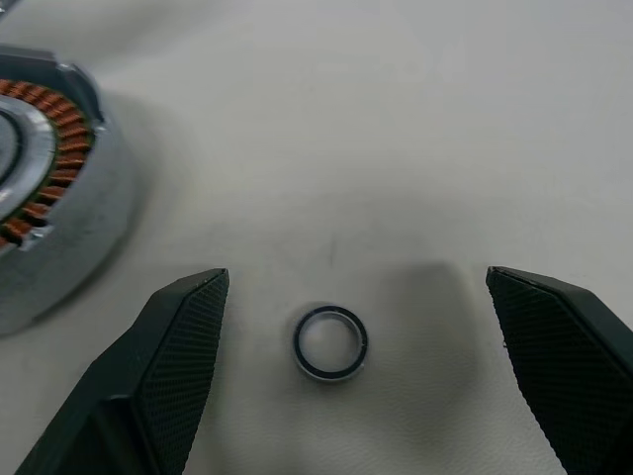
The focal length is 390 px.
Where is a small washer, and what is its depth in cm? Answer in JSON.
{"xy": [330, 312], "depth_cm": 10.3}
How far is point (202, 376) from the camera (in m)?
0.077
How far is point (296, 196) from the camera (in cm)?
12.0
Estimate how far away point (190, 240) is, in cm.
11.4
